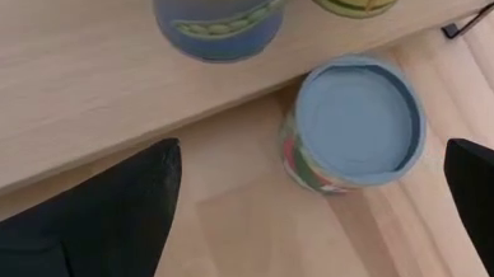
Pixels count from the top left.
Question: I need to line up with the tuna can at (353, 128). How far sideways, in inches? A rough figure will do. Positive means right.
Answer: 1

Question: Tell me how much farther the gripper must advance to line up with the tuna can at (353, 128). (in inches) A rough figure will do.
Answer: 3

